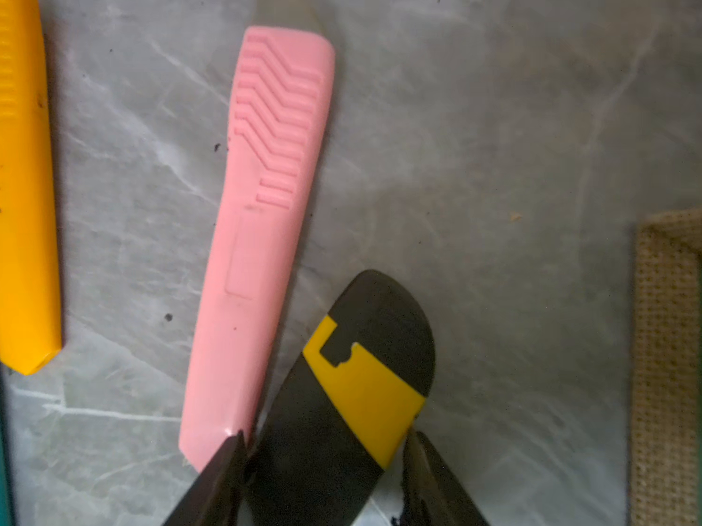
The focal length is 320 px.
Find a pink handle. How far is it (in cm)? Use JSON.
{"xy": [286, 61], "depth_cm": 10.6}
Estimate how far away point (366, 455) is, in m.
0.088
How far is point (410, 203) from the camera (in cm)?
11.3
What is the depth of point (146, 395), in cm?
11.7
